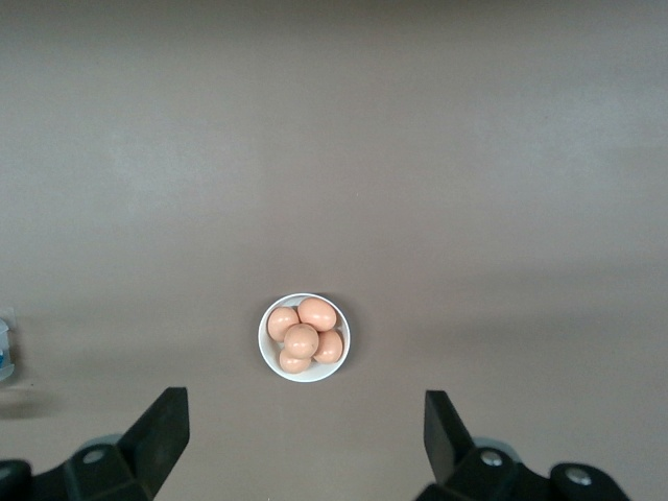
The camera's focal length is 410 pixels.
depth of the spot at (84, 135)
I need it in mm. Just the number.
541
What depth would a depth sensor at the camera report for the spot at (398, 38) in mm? Just the number.
514
Tell me how far it is between the spot at (374, 246) and the spot at (344, 217). I need it in mm. Just the number.
56
For this image, is the spot at (238, 130) less than 700 millimetres away from the camera? Yes or no?
yes
